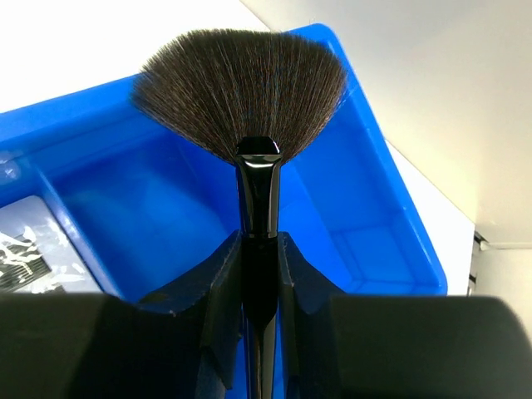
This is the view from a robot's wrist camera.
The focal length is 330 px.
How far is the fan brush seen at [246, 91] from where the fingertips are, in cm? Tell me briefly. Straight-line range from the fingertips to the fan brush seen at [246, 91]: 7 centimetres.
